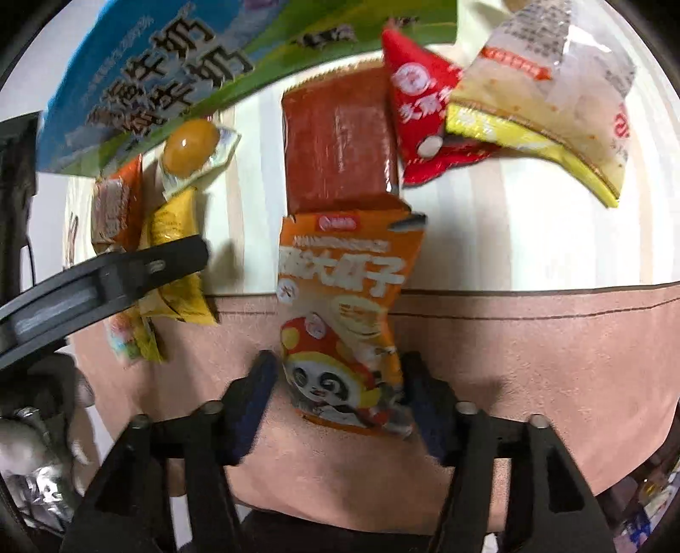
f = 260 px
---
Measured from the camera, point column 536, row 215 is 0.100 m away.
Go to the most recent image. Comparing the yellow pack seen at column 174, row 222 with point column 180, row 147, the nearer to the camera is point column 180, row 147.
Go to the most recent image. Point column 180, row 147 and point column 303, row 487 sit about 0.295 m from each other.
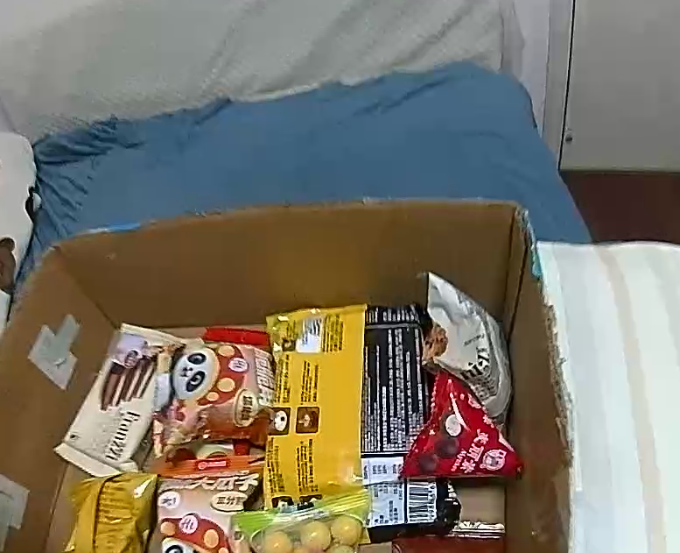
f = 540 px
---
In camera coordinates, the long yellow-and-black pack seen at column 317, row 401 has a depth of 0.301 m.
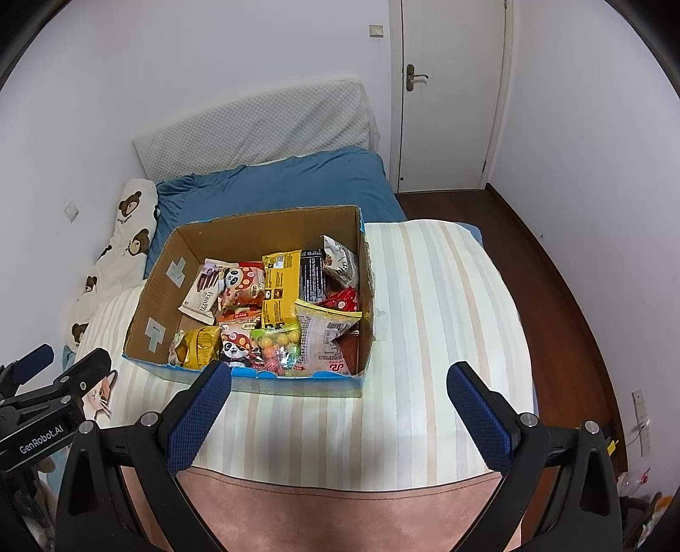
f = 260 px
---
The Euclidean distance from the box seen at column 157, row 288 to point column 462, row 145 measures 2.032 m.
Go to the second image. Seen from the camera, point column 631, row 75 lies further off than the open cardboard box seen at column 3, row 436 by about 1.232 m.
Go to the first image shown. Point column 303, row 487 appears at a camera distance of 0.192 m.
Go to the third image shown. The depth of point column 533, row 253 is 1.475 m.
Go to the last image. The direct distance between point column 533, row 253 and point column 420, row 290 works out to 1.693 m.
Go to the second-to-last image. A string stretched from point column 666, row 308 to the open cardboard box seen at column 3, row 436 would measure 0.465 m.
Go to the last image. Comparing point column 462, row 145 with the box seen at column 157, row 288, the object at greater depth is point column 462, row 145.
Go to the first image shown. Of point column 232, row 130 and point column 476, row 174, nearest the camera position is point column 476, row 174.
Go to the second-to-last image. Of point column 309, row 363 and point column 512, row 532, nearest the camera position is point column 512, row 532.
